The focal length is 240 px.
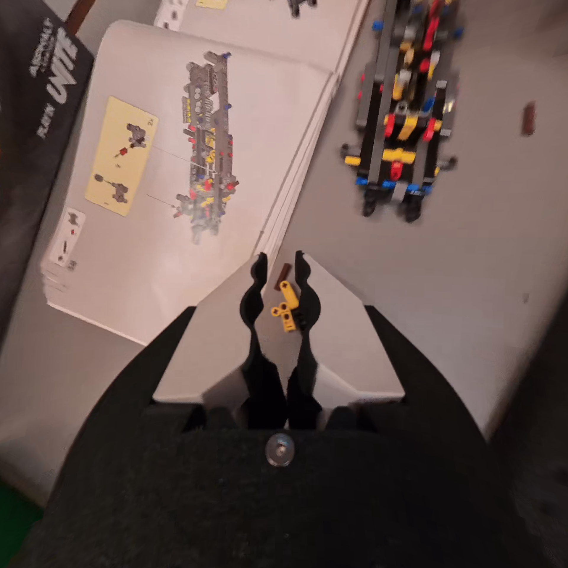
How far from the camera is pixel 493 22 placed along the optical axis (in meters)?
0.20

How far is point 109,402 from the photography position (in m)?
0.06

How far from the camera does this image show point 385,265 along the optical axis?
0.19m

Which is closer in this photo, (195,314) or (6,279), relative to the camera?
(195,314)

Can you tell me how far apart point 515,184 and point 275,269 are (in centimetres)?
19.5

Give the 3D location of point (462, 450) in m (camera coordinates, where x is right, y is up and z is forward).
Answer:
(0.040, -0.037, 0.053)

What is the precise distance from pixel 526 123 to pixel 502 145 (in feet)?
0.08

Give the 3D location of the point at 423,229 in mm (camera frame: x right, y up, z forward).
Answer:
(109, 43, 187)

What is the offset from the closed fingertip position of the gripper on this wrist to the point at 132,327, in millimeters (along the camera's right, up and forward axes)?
(-134, -52, 57)

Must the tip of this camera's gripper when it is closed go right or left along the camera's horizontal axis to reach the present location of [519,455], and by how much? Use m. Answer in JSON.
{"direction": "right", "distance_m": 0.150}

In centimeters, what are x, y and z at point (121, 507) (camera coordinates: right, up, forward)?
(-2.9, -4.0, 4.2)

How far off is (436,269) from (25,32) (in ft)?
1.22

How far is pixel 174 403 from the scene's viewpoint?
6.2 centimetres

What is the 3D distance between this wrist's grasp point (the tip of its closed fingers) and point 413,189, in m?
0.10

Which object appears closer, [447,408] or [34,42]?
[447,408]

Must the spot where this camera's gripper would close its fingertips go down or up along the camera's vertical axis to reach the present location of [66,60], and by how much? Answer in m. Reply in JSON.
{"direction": "up", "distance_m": 0.189}

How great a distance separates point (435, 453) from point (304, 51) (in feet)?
0.94

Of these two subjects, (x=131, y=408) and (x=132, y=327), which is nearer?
(x=131, y=408)

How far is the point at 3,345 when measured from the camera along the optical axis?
22.4 cm

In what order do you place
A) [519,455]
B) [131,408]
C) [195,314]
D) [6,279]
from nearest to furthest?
1. [131,408]
2. [195,314]
3. [519,455]
4. [6,279]

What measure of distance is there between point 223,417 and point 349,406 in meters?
0.03

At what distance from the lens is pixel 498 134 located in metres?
0.19

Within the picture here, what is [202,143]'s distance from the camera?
207 mm

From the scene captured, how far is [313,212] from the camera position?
200 millimetres

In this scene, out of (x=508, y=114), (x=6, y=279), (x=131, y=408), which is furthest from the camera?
(x=6, y=279)

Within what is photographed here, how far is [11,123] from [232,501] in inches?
12.24

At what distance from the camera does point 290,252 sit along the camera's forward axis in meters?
0.20
